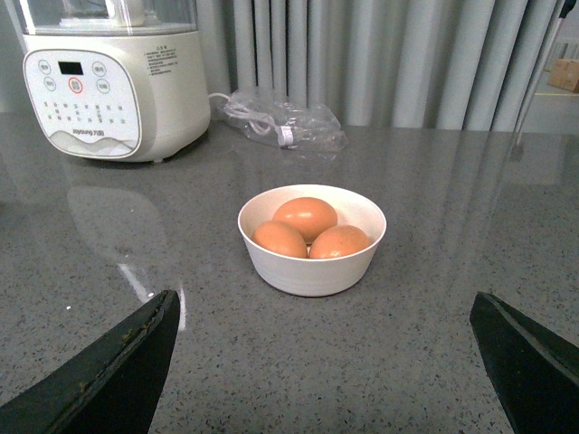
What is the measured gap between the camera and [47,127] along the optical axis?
1.525 ft

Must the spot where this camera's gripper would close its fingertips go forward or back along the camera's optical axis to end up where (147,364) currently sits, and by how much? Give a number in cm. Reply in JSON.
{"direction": "back", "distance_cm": 1.9}

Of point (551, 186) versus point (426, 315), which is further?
point (551, 186)

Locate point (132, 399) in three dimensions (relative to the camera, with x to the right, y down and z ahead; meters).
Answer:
(-0.034, 0.038, 0.076)

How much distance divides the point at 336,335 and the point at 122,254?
0.673 feet

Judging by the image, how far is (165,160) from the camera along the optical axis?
51.6cm

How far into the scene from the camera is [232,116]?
65.2 centimetres

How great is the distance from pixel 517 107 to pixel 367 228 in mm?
515

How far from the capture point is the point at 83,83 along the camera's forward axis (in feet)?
1.391

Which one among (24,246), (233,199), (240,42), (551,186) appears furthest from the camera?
(240,42)

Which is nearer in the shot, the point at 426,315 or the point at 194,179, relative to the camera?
the point at 426,315

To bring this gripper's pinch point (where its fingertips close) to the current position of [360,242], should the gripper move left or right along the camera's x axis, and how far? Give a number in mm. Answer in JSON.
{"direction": "right", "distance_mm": 44}

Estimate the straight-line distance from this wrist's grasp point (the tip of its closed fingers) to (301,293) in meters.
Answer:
0.171

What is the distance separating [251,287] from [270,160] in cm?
27.6

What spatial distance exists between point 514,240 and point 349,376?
0.777 feet

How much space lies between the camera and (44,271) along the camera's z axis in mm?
303

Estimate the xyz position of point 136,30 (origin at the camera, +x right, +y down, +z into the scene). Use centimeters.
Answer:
(-18.1, -22.5, 42.0)

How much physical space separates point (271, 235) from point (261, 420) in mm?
127

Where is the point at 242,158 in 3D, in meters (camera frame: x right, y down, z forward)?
(-0.071, -0.092, 0.528)

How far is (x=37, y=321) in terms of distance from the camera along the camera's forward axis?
0.255 metres

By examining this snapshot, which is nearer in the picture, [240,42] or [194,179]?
[194,179]

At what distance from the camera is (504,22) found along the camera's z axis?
1.851 feet

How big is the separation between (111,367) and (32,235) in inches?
14.11

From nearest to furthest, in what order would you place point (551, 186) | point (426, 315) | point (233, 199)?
point (426, 315) < point (233, 199) < point (551, 186)

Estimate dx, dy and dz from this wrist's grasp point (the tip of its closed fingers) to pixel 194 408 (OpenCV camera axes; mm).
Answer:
(-61, 82, 99)

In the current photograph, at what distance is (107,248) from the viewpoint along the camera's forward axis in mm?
333

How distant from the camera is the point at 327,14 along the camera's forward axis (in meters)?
0.598
